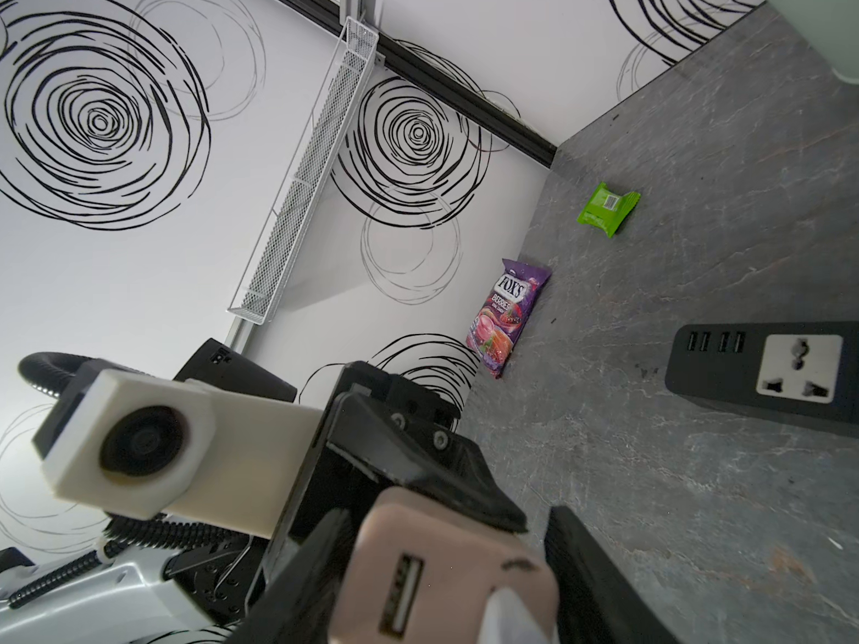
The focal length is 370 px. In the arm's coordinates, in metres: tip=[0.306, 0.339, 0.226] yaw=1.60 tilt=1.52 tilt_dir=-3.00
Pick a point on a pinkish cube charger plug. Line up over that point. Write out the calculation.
Pinkish cube charger plug: at (448, 567)
Spot straight below the gripper: right of the image
Error right in the image ≈ 0.017 m, ignoring height (the point only appears left of the landing spot because of the viewpoint)
Error up in the image ≈ -0.019 m
Image right, in the arm's axes = (cos(yaw), sin(yaw)) = (cos(1.60), sin(1.60)) = (-0.029, 1.000)
Image up, in the arm's axes = (-sin(yaw), cos(yaw)) = (-1.000, -0.029)
Move = error right × image right + error up × image up = 0.017 × (-0.029, 1.000) + (-0.019) × (-1.000, -0.029) = (0.019, 0.018) m
Target = tip + move = (0.306, 0.339) + (0.019, 0.018) = (0.325, 0.357) m
Distance to move = √(0.019² + 0.018²) = 0.026 m
Already lined up (within 0.02 m)? 0.026 ≥ 0.02, so no
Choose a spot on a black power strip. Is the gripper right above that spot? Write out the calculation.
Black power strip: at (847, 378)
Spot straight below the gripper: right of the image
Error right in the image ≈ 0.057 m, ignoring height (the point only appears left of the landing spot because of the viewpoint)
Error up in the image ≈ 0.082 m
Image right, in the arm's axes = (cos(yaw), sin(yaw)) = (cos(1.60), sin(1.60)) = (-0.029, 1.000)
Image up, in the arm's axes = (-sin(yaw), cos(yaw)) = (-1.000, -0.029)
Move = error right × image right + error up × image up = 0.057 × (-0.029, 1.000) + 0.082 × (-1.000, -0.029) = (-0.084, 0.055) m
Target = tip + move = (0.306, 0.339) + (-0.084, 0.055) = (0.222, 0.394) m
Distance to move = √((-0.084)² + 0.055²) = 0.100 m
Lined up (within 0.02 m)? 0.100 ≥ 0.02, so no
